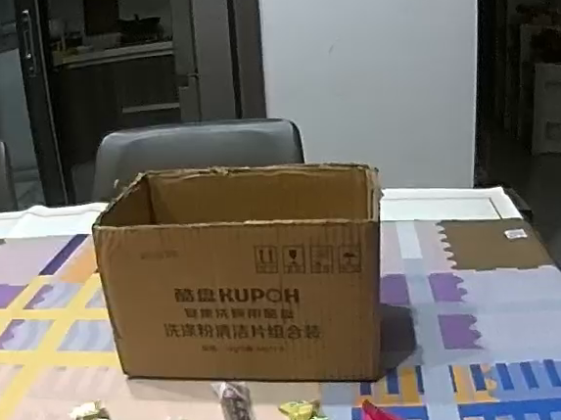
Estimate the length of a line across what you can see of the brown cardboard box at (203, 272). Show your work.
True size ~ 22.8 cm
Edges: (100, 273), (378, 271)
Size in pixels = sqrt((378 - 100)**2 + (273 - 271)**2) = 278 px
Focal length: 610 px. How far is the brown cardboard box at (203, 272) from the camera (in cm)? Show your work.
Distance from the camera = focal length * true size / size in pixels = 610 * 22.8 / 278 = 50.0 cm
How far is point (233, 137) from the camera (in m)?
0.990
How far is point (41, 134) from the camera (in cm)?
176.5
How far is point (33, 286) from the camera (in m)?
0.715
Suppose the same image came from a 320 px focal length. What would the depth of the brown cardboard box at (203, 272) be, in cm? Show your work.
Distance from the camera = focal length * true size / size in pixels = 320 * 22.8 / 278 = 26.2 cm
